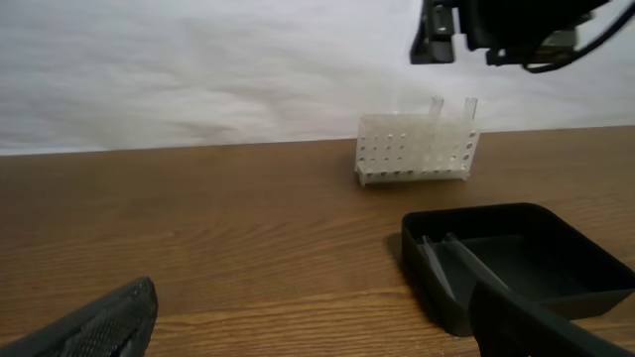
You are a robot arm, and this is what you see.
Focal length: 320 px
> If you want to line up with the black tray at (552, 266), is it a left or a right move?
Right.
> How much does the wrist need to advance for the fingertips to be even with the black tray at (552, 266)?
Around 0.207m.
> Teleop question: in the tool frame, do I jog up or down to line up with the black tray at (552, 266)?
Down.
